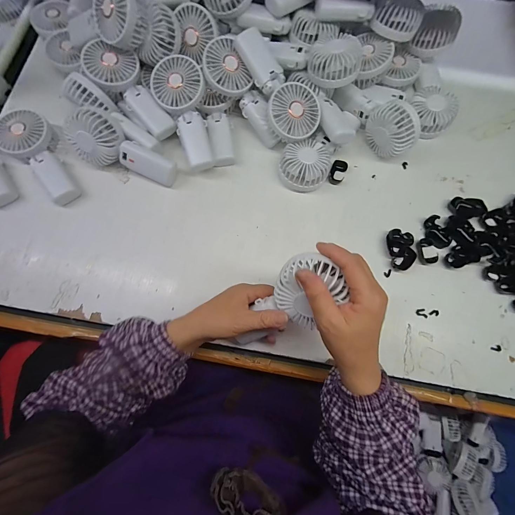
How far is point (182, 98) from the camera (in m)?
0.427
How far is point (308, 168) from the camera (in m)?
0.439
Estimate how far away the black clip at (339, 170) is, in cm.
47.8
